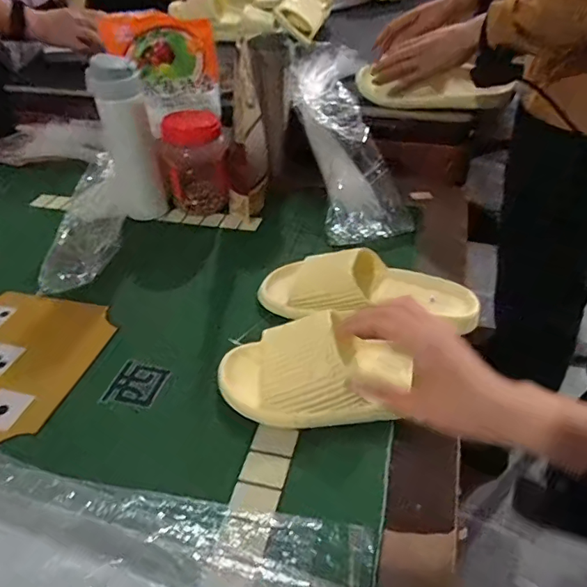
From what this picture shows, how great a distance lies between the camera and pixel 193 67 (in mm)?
813

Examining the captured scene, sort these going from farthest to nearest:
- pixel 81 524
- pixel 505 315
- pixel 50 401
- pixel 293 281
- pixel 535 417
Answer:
pixel 505 315 → pixel 293 281 → pixel 50 401 → pixel 81 524 → pixel 535 417

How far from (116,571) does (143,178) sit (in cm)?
56.1

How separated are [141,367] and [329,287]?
224 millimetres

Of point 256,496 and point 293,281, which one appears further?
point 293,281

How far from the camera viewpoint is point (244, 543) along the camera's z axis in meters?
0.343

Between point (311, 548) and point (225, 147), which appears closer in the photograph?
point (311, 548)

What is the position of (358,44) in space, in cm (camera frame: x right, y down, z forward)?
(17.1, -65.7, 126.8)

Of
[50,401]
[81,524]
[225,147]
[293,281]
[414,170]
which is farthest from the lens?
[414,170]

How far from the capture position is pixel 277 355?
45.8 cm

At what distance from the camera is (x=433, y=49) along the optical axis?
0.798m

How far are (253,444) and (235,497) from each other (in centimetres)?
5.0

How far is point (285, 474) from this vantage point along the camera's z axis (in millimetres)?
407

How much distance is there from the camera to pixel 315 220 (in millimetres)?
733

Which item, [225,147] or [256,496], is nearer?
[256,496]

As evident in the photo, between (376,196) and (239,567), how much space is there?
1.903ft

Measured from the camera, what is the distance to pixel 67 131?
3.310 feet

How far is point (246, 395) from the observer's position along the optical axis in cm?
45.1

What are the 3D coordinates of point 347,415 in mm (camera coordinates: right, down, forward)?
(49, 109, 425)

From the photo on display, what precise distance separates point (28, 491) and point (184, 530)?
13.5 cm

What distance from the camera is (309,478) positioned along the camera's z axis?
405 millimetres

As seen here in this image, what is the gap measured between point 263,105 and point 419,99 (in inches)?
10.32

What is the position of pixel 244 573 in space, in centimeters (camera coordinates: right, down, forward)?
(-3.4, 19.6, 33.0)
